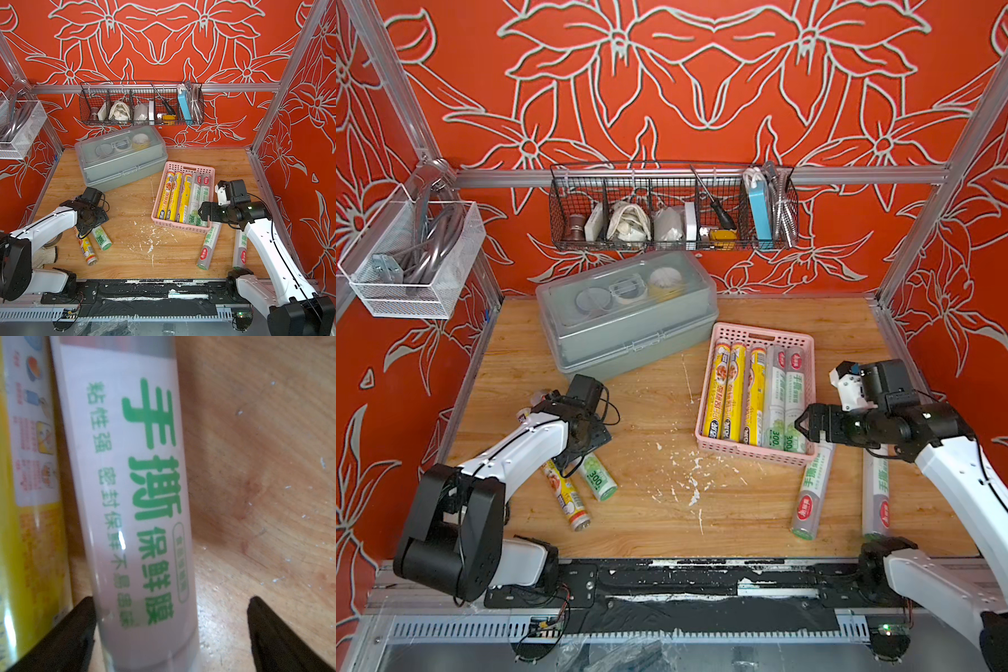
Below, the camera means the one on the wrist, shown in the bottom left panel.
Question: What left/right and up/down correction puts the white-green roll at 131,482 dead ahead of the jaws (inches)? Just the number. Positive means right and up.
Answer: -0.5, 2.5

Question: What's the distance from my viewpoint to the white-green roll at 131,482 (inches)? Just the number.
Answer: 2.6

